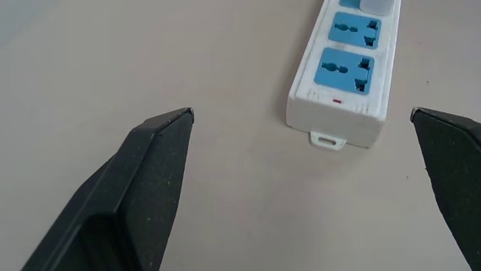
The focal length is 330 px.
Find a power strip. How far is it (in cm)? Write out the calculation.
Location: (340, 89)
Edge pixels: (308, 44), (392, 65)
Size in pixels = sqrt((392 - 308)^2 + (65 - 44)^2) = 87 px
Physical size: about 5.7 cm
Depth = focal length * physical size / size in pixels = 330 * 5.7 / 87 = 21.6 cm
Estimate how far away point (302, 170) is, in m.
0.204
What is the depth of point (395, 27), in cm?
23.4
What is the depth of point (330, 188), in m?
0.197
